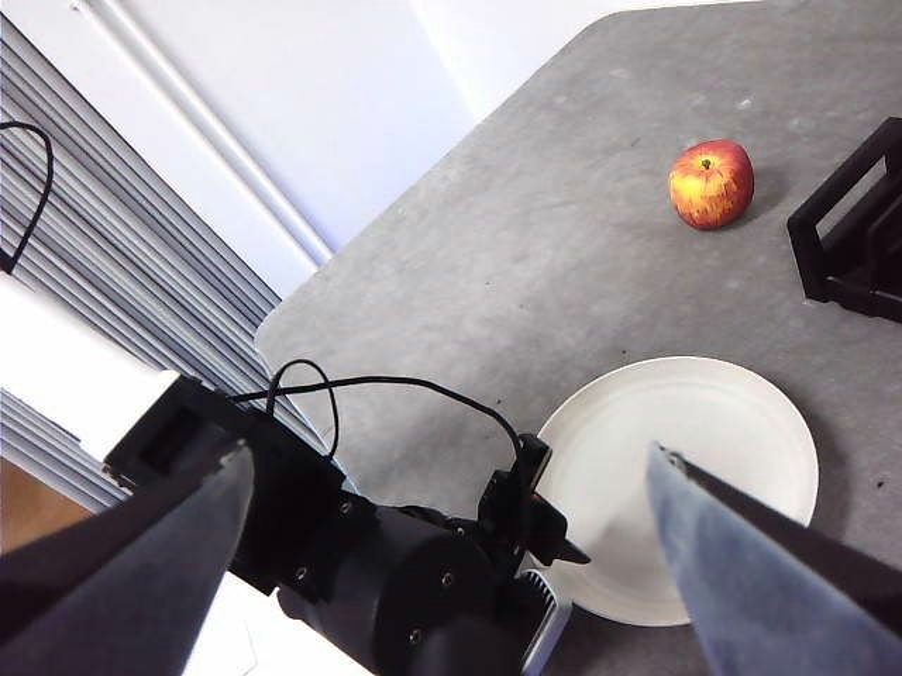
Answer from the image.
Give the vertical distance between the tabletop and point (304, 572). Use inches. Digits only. 8.1
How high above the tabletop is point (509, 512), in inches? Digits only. 4.5
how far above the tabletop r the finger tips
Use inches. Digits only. 12.1
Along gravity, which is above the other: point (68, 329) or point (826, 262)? point (68, 329)
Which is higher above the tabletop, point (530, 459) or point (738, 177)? point (530, 459)
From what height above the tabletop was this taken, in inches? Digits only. 15.9
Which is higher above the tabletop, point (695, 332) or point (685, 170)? point (685, 170)
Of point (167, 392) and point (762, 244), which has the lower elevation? point (762, 244)
